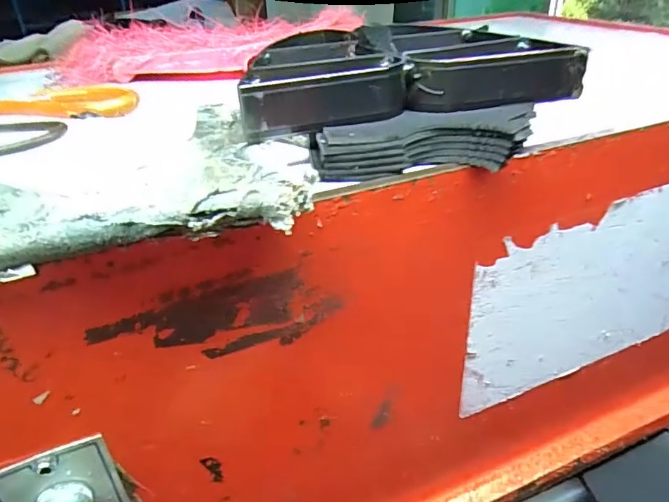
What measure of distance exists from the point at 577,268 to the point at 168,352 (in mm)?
302

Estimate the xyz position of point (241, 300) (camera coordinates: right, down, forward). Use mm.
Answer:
(-51, 27, 270)

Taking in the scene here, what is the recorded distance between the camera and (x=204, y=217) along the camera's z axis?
22.2 centimetres

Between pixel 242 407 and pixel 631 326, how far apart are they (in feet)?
1.19

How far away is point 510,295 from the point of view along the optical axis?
14.30 inches

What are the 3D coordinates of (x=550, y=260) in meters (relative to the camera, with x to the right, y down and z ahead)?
(0.157, 0.007, 0.362)

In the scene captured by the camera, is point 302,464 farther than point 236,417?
Yes

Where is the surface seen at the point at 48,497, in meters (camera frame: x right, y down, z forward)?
(-0.159, 0.137, 0.276)

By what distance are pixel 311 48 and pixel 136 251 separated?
0.735 feet

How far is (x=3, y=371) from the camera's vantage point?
23.3 cm

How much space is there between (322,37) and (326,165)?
23.9cm

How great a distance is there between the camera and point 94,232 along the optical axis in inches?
8.25

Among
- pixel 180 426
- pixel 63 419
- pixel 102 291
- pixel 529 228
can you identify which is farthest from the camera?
pixel 529 228

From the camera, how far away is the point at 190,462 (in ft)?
1.02

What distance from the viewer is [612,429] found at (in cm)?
51.2

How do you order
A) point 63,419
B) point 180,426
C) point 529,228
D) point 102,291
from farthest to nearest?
point 529,228
point 180,426
point 63,419
point 102,291

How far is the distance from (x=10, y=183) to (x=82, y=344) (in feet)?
0.30

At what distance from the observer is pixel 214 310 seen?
0.27 meters

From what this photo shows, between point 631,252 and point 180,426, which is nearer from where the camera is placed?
point 180,426

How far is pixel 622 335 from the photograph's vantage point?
45.6 cm

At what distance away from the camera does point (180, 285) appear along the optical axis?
0.826ft

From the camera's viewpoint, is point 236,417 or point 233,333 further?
point 236,417

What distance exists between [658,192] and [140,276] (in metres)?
0.37
